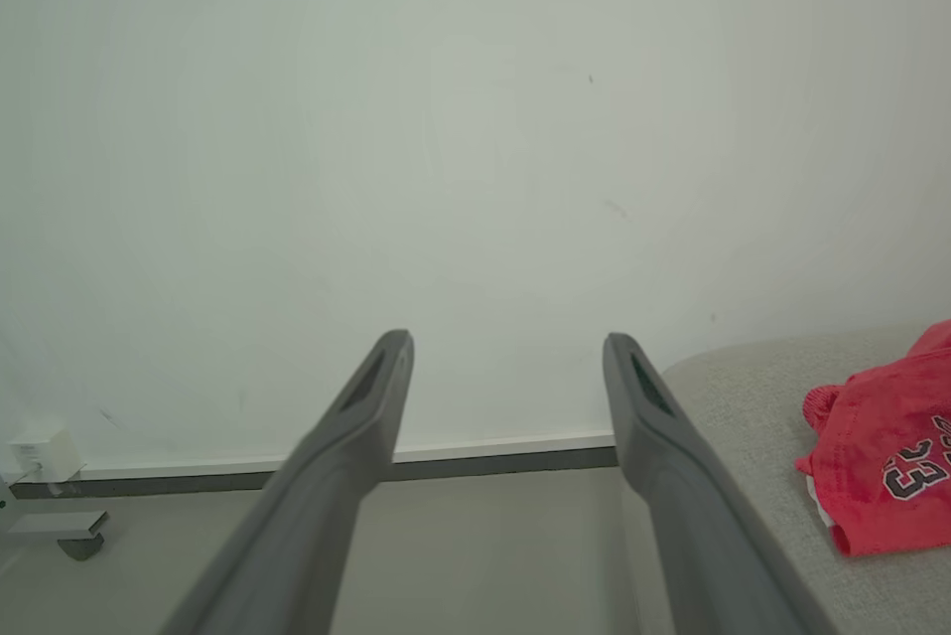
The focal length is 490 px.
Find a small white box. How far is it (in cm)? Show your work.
Pixel: (42, 449)
Endpoints: (22, 468), (73, 444)
Size in pixels = √((73 - 22)² + (468 - 444)²) = 56 px
Physical size ≈ 9.4 cm
Depth = focal length · physical size / size in pixels = 490 · 9.4 / 56 = 82.2 cm
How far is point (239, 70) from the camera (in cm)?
59.4
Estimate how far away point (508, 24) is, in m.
0.559
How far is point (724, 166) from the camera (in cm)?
60.8
